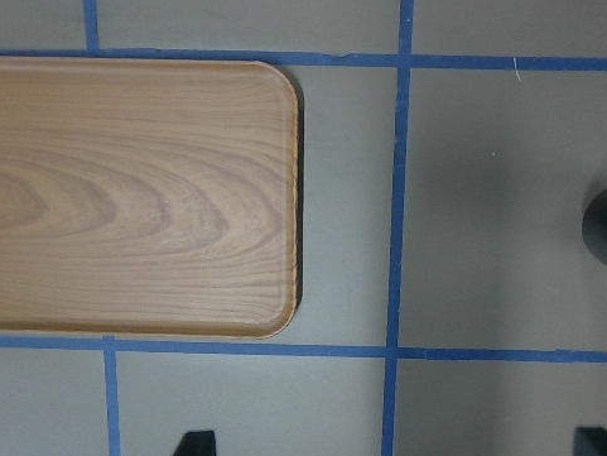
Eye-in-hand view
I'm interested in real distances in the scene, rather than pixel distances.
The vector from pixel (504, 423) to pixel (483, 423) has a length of 2 centimetres.
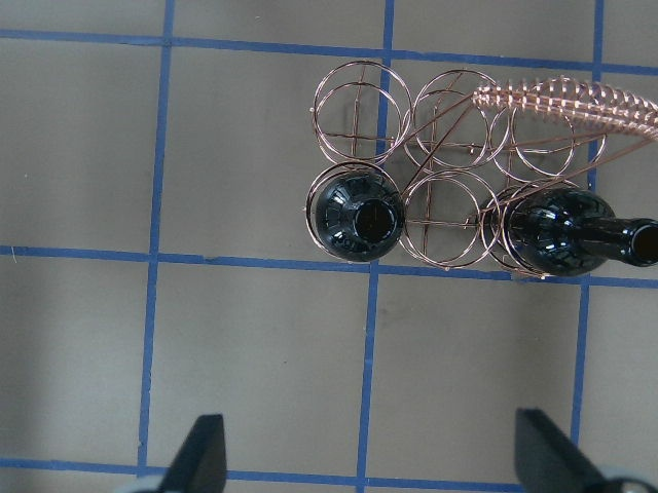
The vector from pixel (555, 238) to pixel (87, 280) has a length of 47 centimetres.
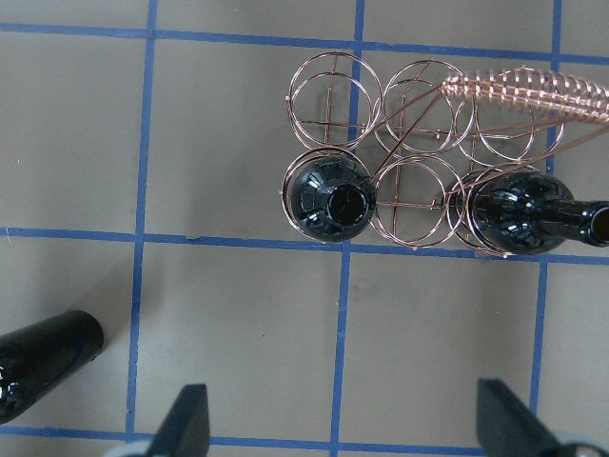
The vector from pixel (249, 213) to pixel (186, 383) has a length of 21 centimetres.
